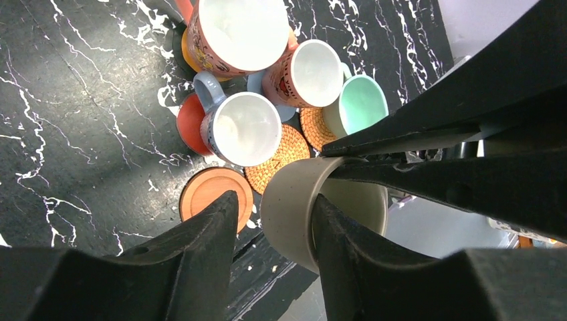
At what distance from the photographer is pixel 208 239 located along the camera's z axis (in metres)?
0.088

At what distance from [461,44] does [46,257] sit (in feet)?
2.381

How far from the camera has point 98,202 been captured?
289 mm

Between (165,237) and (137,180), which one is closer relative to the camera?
(165,237)

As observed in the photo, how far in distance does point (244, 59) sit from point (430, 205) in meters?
0.508

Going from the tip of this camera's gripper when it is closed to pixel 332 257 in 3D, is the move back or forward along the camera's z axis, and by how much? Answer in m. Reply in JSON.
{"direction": "back", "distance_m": 0.056}

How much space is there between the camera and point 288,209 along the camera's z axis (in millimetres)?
142

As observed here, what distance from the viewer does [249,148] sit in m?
0.276

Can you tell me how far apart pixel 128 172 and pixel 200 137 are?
0.274 ft

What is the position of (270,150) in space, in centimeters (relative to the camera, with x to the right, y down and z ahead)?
(-0.8, -1.2, 28.1)

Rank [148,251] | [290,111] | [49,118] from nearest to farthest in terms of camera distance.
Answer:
[148,251]
[49,118]
[290,111]

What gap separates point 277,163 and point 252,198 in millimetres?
56

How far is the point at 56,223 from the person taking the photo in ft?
0.892

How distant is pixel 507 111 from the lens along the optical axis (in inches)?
3.11

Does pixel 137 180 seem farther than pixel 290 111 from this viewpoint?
No

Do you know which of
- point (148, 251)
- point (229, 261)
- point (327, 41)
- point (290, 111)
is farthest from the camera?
point (327, 41)

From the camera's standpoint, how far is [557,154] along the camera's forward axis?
63mm

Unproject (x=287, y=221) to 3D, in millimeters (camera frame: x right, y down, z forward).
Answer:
(4, 29, 143)

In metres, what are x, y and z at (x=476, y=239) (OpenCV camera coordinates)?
(0.483, 0.186, 0.697)

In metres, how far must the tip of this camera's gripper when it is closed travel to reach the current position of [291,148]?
0.247

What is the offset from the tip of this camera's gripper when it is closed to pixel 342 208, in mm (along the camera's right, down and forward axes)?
(44, 11, 36)

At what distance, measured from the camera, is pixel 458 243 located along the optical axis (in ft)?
2.142

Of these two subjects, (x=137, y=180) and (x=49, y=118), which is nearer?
(x=49, y=118)

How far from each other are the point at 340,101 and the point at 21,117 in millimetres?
320

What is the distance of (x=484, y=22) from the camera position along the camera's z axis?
0.535 meters

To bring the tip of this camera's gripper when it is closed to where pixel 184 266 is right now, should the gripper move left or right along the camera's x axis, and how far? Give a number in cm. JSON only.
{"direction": "left", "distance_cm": 1.9}

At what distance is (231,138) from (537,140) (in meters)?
0.222
